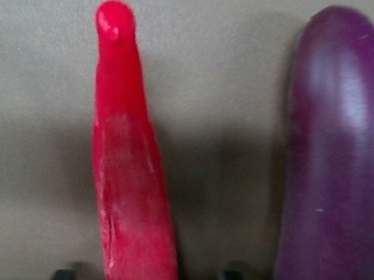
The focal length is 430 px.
[request] What's the length of the vector from the purple eggplant @ <344, 183> to the red chili pepper @ <132, 193> (inches)? Roughly is fine.
[reply] 3
[request] Could you estimate how far the red chili pepper @ <132, 193> is from the camera (inches)? Roughly is fine.
[reply] 6
[request] Can you tell if the purple eggplant @ <344, 183> is more than 2.8 in away from the camera? Reply YES or NO.
[reply] YES
[request] How far into the scene is point <371, 192>, counting from the camera (inches)? Roughly is fine.
[reply] 5
[request] How far away from the viewer does point <298, 234> sit (inches)? Roughly is fine.
[reply] 6
[request] Say the depth of point <92, 268>. (Unit: inches) Roughly is fine.
[reply] 7
